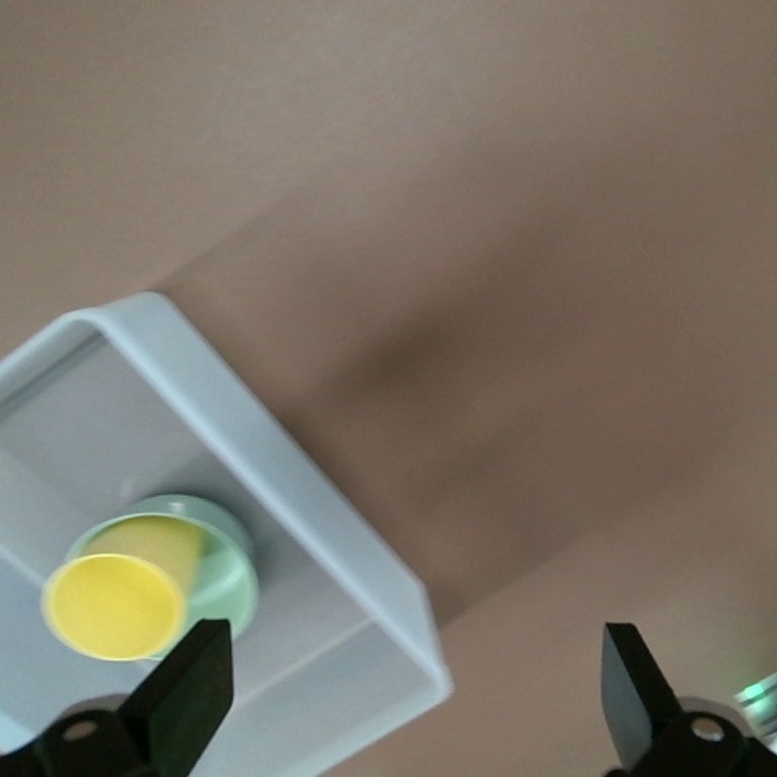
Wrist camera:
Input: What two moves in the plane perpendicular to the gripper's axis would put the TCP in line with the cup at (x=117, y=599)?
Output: 18.7 cm left and 7.2 cm down
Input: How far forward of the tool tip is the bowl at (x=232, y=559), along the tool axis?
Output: ~26.2 cm
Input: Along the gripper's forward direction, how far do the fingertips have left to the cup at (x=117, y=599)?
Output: ~18.8 cm
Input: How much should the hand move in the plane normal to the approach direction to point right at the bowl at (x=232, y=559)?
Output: 14.8 cm left and 7.4 cm down
